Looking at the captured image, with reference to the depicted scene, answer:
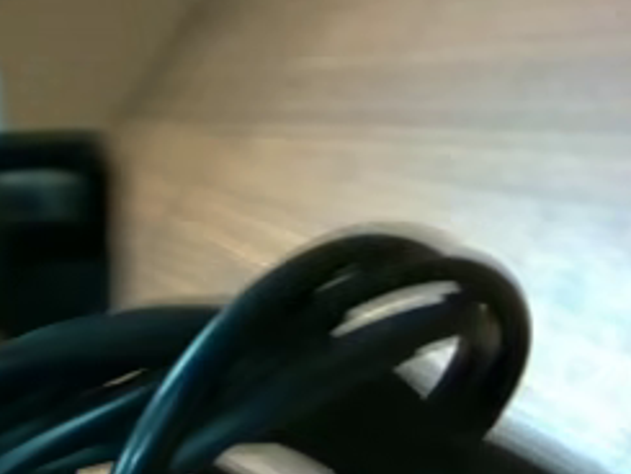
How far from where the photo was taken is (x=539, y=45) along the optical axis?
54.9 cm

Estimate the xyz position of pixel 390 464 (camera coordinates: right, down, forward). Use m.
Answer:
(0.009, 0.029, 0.112)

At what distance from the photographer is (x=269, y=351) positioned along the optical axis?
0.315ft

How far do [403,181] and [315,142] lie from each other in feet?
0.378

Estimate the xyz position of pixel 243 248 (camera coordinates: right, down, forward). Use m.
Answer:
(-0.056, 0.009, 0.642)

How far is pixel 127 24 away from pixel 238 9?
149mm

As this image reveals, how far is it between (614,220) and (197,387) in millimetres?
389

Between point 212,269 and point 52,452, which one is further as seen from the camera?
point 212,269

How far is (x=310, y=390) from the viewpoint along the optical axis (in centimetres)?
9.3

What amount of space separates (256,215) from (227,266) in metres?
0.047

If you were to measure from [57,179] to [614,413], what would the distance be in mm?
304

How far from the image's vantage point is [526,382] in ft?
1.393

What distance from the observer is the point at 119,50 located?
961 mm

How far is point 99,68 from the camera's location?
953mm

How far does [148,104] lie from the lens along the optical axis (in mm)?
928

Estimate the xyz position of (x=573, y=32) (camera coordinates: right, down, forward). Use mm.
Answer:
(148, -122, 536)

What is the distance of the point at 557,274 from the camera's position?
1.469 feet

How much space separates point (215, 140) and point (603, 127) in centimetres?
37.4

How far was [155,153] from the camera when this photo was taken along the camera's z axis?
842mm

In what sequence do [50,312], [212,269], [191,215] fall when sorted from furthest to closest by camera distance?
[191,215] > [212,269] > [50,312]

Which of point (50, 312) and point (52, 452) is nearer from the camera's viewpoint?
point (52, 452)

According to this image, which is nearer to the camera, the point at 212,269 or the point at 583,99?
the point at 583,99

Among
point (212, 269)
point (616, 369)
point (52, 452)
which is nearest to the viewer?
point (52, 452)
